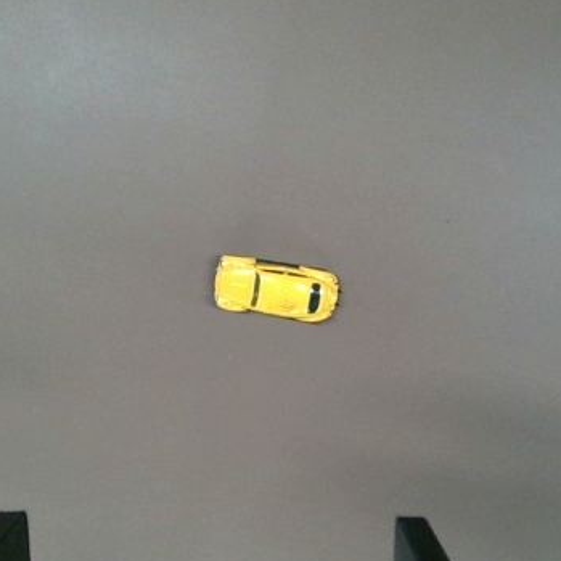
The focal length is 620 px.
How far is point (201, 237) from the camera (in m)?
0.548
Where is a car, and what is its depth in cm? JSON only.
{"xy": [291, 291], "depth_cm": 51.4}
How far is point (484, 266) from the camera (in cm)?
53.3
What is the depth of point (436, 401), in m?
0.557
